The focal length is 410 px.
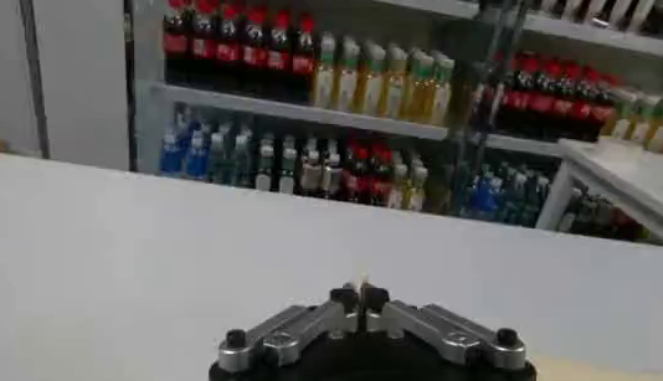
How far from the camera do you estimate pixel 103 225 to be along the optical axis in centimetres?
39.4

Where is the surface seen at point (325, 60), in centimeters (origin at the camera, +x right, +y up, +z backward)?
(-1.6, 37.8, -119.1)

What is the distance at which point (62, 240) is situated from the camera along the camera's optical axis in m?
0.364

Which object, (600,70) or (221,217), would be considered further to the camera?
(600,70)

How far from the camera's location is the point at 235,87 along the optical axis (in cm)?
119.7

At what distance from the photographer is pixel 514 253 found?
0.482m

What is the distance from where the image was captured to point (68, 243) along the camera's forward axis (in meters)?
0.360

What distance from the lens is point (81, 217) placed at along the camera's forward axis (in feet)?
1.313

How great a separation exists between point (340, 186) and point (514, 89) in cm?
62.0

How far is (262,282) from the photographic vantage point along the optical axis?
36.0 cm

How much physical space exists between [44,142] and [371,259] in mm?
1938

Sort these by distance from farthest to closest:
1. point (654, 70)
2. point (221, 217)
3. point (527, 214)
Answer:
point (654, 70) → point (527, 214) → point (221, 217)

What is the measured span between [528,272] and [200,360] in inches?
13.90

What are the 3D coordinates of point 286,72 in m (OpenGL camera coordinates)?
(-0.133, 0.344, -1.200)

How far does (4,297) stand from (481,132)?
114.2 cm

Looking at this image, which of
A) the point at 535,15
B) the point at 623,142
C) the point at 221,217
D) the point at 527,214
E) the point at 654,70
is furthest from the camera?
the point at 654,70

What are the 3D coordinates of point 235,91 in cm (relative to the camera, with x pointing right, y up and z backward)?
(-27.7, 28.5, -118.1)

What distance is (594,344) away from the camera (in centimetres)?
35.7

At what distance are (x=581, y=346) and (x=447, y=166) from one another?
0.958m

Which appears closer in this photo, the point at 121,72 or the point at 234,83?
the point at 234,83

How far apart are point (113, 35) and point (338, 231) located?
64.94 inches

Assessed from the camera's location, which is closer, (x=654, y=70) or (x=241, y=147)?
(x=241, y=147)

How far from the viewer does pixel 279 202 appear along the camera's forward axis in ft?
1.633
